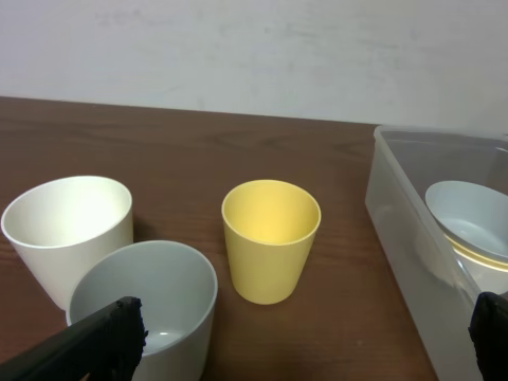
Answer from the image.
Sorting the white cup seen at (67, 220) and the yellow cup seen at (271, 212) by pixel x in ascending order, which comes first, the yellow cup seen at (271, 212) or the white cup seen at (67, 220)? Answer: The white cup
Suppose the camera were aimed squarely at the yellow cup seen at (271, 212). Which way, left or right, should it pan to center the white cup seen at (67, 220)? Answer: Left
